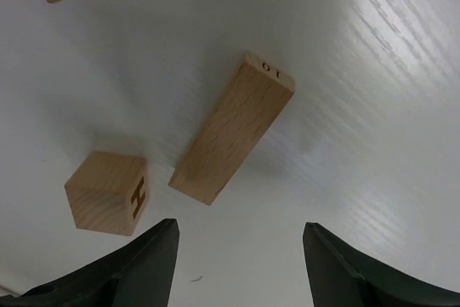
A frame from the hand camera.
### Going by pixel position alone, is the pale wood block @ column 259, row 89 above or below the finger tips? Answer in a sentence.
The pale wood block @ column 259, row 89 appears above the finger tips in the photo.

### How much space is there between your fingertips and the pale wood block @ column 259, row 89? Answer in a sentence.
The gap from the gripper tips to the pale wood block @ column 259, row 89 is around 2.4 in.

